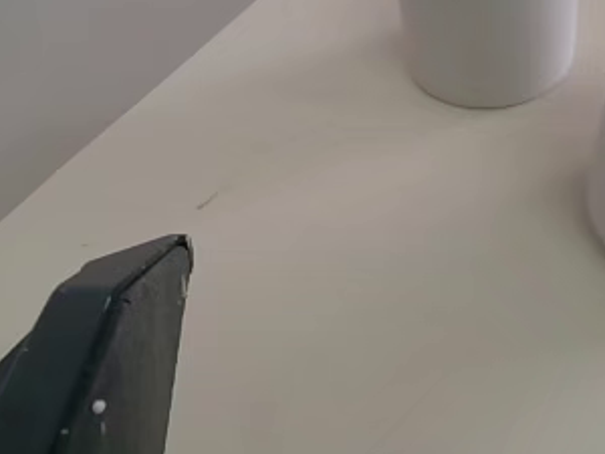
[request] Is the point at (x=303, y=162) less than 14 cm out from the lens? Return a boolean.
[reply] false
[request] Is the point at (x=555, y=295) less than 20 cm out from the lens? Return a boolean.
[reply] false
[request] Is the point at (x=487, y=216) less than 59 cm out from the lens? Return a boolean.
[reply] true
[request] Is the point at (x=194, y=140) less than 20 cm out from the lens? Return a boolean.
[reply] false
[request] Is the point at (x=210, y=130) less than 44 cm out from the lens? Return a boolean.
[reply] true
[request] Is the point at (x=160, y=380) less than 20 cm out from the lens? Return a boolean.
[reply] true
